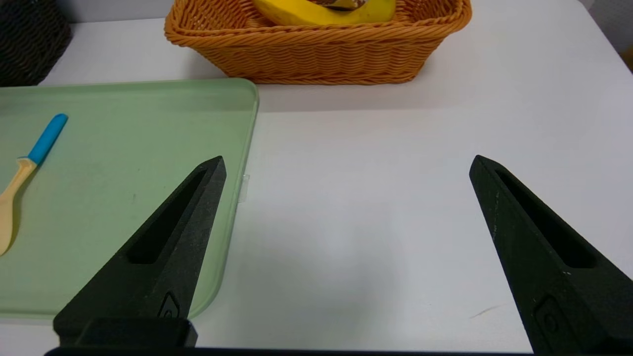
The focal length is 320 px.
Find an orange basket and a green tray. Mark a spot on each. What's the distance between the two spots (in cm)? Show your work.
Orange basket: at (368, 53), depth: about 31.7 cm
Green tray: at (146, 129), depth: about 35.6 cm
Difference in the image plane: about 25.0 cm
Depth difference = 35.6 - 31.7 = 3.9 cm
Distance = sqrt(difference in the image plane^2 + depth difference^2) = sqrt(25.0^2 + 3.9^2) = 25.3 cm
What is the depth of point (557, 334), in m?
0.08
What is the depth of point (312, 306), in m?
0.24
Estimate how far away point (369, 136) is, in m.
0.33
